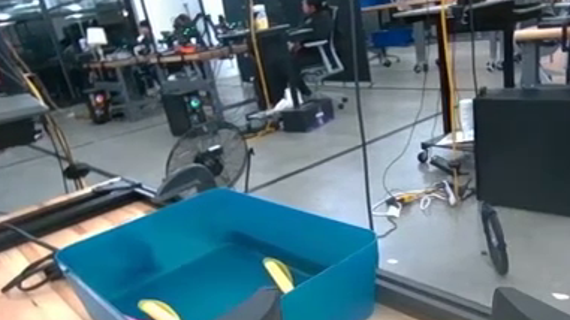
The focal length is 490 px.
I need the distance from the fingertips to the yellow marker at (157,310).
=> 366 millimetres
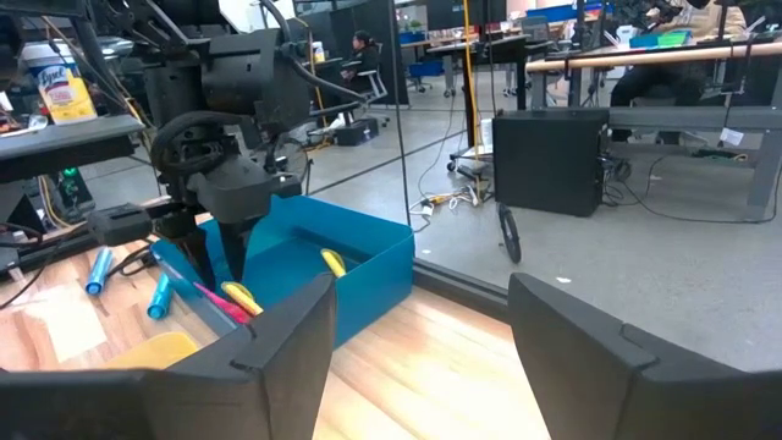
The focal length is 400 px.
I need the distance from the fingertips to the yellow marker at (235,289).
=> 364 millimetres
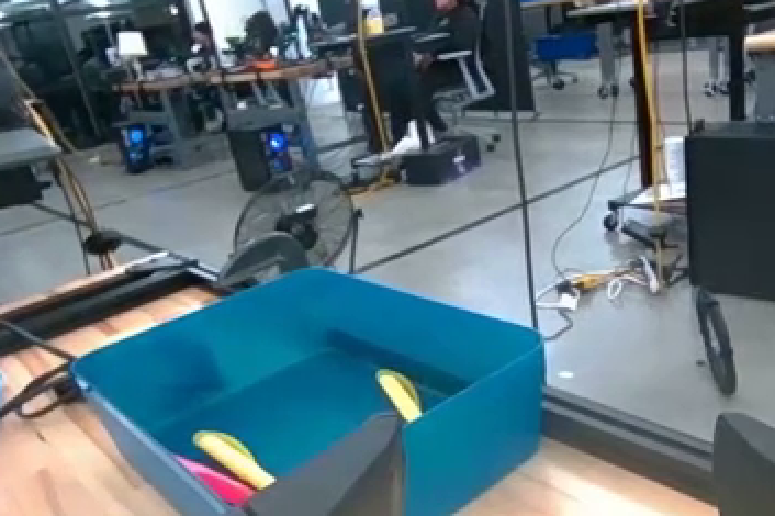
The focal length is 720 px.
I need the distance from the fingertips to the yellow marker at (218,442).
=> 370 millimetres
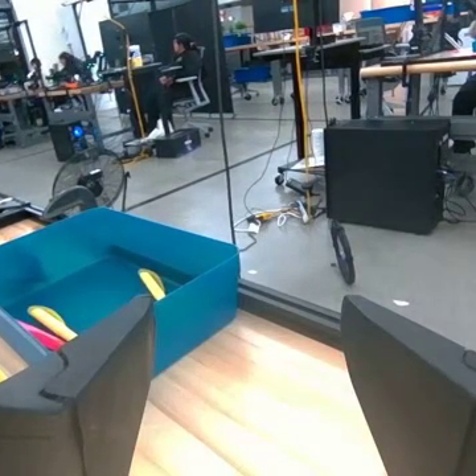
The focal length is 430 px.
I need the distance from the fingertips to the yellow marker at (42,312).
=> 371 millimetres
